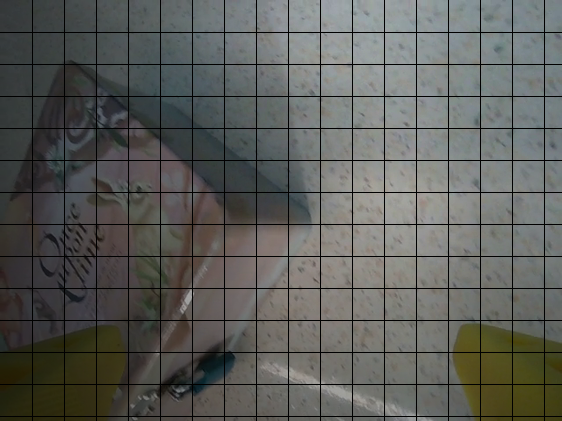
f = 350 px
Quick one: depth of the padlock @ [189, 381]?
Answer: Around 0.200 m.
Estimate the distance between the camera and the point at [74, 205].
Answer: About 0.203 m from the camera.
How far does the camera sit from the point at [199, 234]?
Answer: About 0.151 m from the camera.
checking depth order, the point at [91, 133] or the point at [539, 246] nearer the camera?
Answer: The point at [539, 246] is closest.
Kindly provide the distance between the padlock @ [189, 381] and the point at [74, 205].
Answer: The distance is about 0.125 m.
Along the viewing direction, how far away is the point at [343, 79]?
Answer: The depth is 0.211 m.
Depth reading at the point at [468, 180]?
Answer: Somewhere near 0.174 m.
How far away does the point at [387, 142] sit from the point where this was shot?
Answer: 0.196 m from the camera.
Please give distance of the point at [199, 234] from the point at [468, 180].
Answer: Close to 0.135 m.
